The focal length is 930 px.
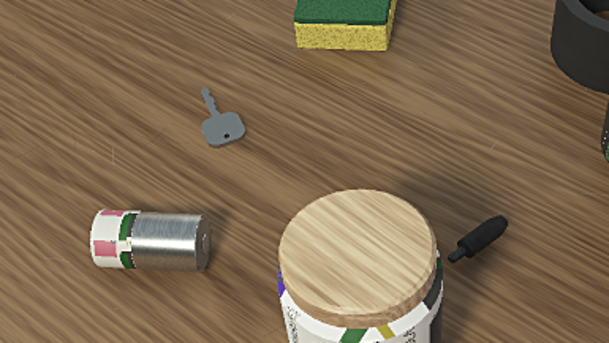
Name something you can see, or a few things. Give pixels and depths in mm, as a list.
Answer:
- plug (480, 237): 510 mm

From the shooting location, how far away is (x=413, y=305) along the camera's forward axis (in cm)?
38.7

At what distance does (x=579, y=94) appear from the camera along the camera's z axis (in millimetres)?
592

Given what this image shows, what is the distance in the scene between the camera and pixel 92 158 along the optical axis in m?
0.598

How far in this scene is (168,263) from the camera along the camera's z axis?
1.674ft

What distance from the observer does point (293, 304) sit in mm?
401

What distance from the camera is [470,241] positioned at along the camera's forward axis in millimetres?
508

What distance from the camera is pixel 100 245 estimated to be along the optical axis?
0.513m
